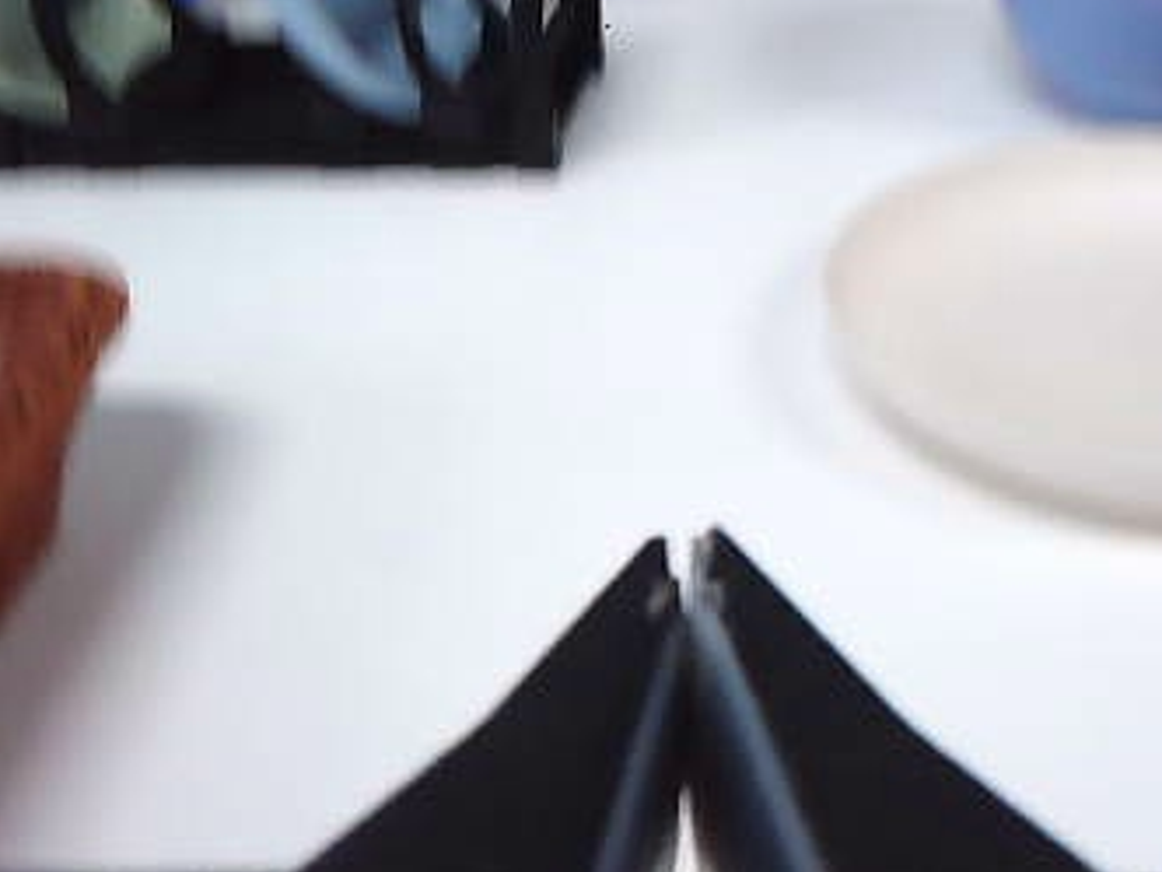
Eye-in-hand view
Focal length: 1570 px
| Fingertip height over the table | 17.6 centimetres |
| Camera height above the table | 26.1 centimetres |
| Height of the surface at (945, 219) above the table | 1.9 centimetres |
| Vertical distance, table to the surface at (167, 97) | 2.3 centimetres |
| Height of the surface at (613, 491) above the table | 0.0 centimetres |
